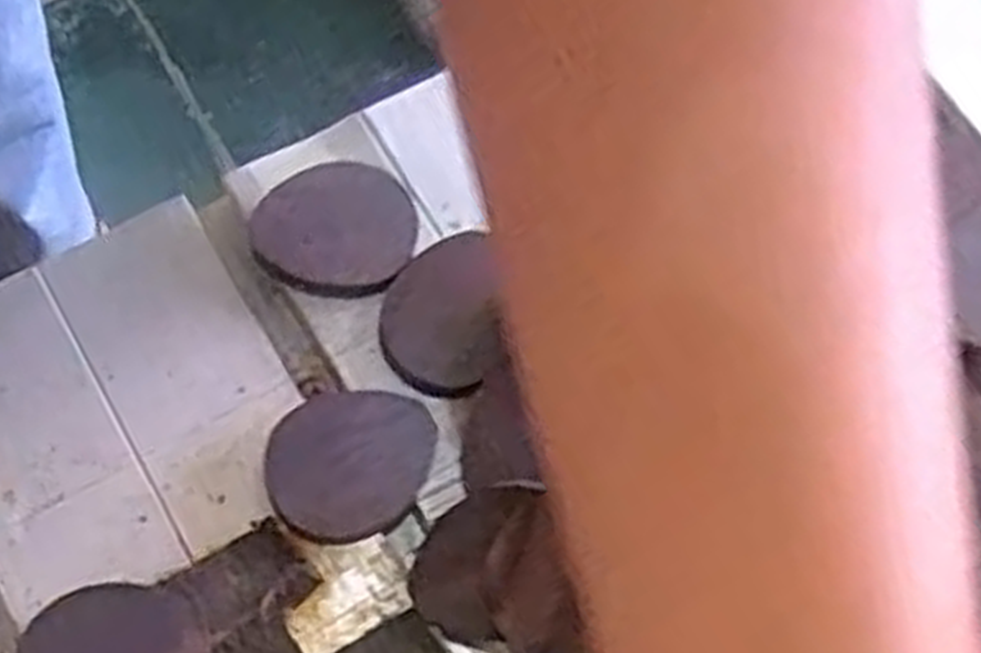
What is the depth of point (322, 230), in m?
0.333
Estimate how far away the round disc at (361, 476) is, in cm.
31.6
